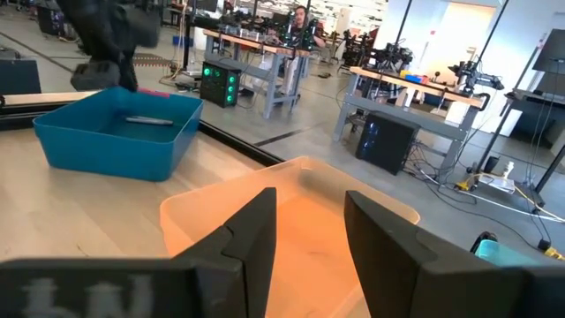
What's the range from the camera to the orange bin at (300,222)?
Roughly 0.41 m
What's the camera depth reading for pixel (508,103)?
Roughly 2.75 m
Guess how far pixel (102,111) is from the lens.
Roughly 0.54 m
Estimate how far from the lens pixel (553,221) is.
Roughly 2.56 m
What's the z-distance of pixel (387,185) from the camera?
Roughly 2.54 m
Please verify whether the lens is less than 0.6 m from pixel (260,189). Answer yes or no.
Yes
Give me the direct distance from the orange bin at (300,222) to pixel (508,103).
Roughly 3.26 m
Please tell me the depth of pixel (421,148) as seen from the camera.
Roughly 2.95 m
